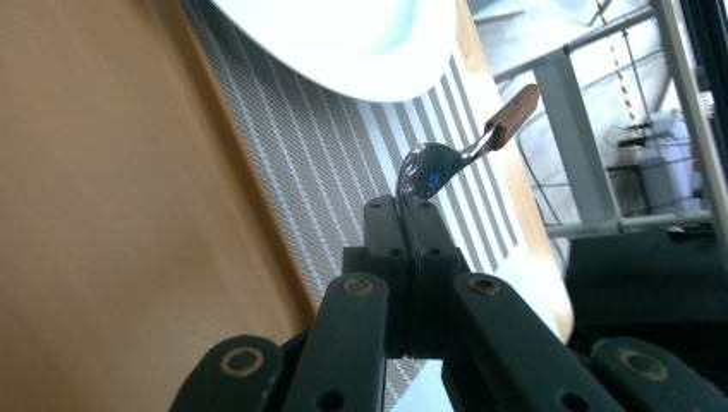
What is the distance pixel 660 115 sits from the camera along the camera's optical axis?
100.01 inches

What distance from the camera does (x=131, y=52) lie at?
143 millimetres

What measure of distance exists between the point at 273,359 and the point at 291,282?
117 millimetres

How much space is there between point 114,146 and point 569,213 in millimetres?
2212

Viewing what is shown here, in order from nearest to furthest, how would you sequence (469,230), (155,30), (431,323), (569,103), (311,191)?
(431,323) → (155,30) → (311,191) → (469,230) → (569,103)

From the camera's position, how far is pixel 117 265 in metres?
0.131

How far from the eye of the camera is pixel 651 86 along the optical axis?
2586mm

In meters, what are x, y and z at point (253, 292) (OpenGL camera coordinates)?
(-0.048, -0.038, -0.163)

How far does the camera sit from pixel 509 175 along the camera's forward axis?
363 millimetres

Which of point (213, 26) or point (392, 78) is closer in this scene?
point (213, 26)

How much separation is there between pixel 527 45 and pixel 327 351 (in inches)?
91.76

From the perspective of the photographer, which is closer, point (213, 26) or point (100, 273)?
point (100, 273)

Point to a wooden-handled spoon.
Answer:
(515, 112)

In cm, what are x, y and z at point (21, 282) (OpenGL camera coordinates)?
(-10.5, -2.4, -11.4)

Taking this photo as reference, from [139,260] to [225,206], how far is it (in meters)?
0.038

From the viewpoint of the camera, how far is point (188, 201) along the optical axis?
15.0 centimetres

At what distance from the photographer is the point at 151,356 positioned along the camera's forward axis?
13.5cm

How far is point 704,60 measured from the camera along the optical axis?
0.905 m
